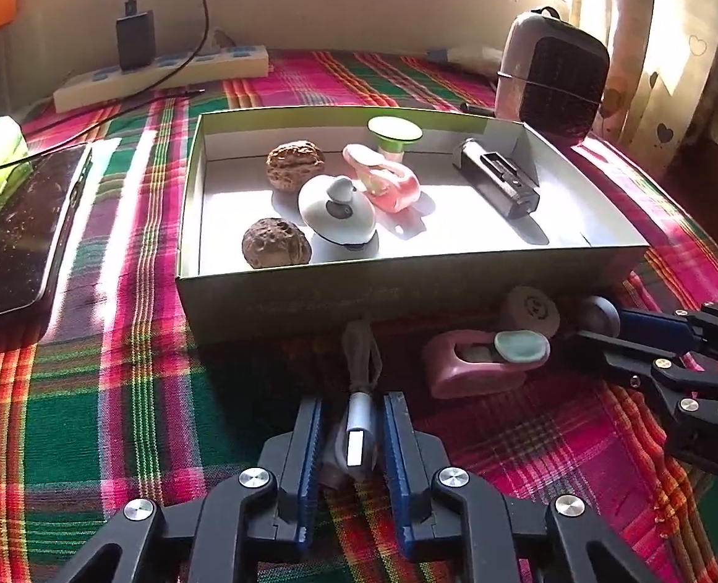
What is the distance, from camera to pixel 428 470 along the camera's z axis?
0.249ft

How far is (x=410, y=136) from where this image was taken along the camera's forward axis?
217 millimetres

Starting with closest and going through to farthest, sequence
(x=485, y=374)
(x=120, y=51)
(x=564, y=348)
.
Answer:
(x=485, y=374)
(x=564, y=348)
(x=120, y=51)

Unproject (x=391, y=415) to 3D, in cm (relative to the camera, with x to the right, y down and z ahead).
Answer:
(0.9, 3.3, 9.9)

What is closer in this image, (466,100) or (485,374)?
(485,374)

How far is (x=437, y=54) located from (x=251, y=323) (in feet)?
1.781

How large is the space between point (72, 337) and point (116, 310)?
25 millimetres

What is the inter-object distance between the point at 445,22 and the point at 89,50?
1.780ft

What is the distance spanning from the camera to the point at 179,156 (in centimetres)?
23.2

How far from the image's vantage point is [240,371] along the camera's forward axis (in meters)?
0.135

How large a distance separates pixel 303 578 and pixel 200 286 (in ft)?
0.319

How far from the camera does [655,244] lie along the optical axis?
0.842ft

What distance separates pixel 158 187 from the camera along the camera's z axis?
0.206m

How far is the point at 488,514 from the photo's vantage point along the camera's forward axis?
0.059 m

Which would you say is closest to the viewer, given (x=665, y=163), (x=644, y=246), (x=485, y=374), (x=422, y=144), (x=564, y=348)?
(x=485, y=374)

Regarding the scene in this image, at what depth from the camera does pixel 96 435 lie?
0.106 m

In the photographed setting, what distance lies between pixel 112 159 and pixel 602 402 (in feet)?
1.107

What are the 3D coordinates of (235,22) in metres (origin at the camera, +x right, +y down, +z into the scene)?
(-0.170, -0.379, 0.415)

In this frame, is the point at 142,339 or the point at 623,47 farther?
the point at 623,47

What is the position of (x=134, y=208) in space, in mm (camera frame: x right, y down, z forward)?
(-130, -50, 191)

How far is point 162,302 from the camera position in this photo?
14.9cm

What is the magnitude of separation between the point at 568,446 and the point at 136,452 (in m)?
0.164
